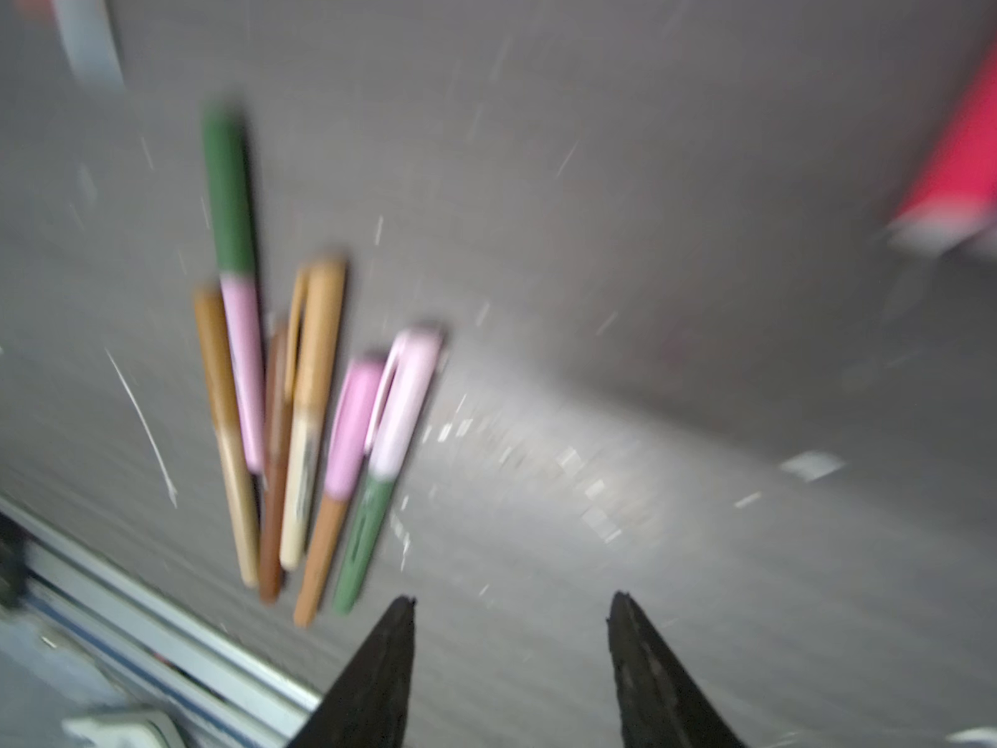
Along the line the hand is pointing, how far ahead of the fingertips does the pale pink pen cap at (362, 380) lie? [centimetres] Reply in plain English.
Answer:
8.3 centimetres in the pointing direction.
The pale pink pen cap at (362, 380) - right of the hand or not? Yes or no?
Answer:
no
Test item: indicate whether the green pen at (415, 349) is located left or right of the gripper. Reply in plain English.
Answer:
Hmm, left.
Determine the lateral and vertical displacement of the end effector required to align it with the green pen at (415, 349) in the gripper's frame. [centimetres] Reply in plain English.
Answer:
You'd move 3.6 centimetres left and 2.7 centimetres up.
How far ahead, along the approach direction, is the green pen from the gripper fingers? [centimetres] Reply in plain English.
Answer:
8.0 centimetres or so.
